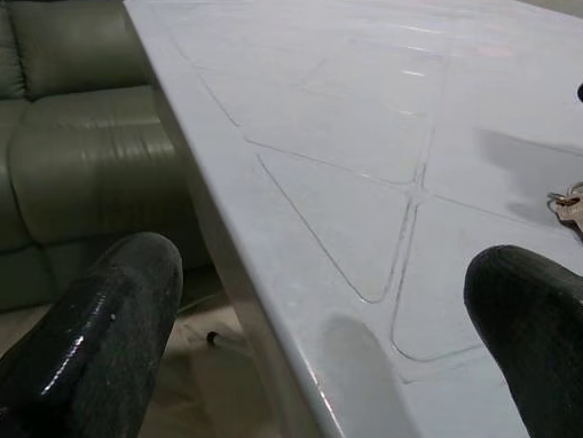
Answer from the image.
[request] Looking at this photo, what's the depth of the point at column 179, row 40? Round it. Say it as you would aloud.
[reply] Fifty centimetres
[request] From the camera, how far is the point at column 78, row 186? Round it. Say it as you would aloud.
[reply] Eighty-eight centimetres
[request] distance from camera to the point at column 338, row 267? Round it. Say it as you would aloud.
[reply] Nineteen centimetres
